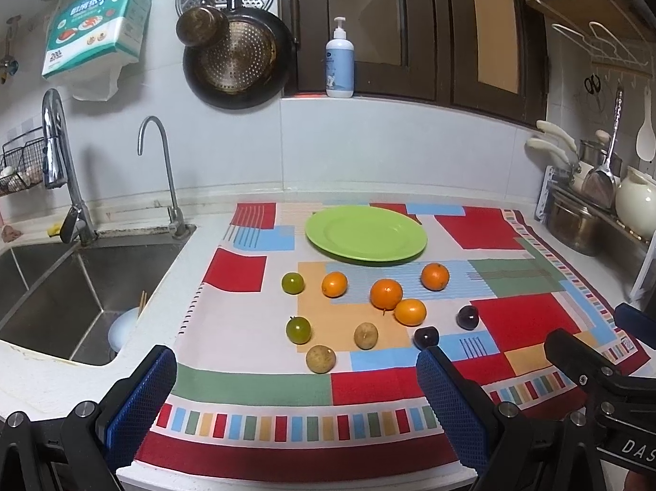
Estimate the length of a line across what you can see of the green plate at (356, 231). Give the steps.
Physical size ~ 21.9 cm
Edges: (305, 225), (426, 241)
Apparent size = sqrt((426 - 305)**2 + (241 - 225)**2) = 122 px
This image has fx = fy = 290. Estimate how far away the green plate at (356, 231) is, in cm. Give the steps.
Depth = focal length * physical size / apparent size = 290 * 21.9 / 122 = 52.1 cm
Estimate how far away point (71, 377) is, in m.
0.247
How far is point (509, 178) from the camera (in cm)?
59.5
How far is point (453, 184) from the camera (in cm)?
61.7
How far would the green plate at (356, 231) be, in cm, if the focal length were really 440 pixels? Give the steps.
Depth = focal length * physical size / apparent size = 440 * 21.9 / 122 = 79.0 cm
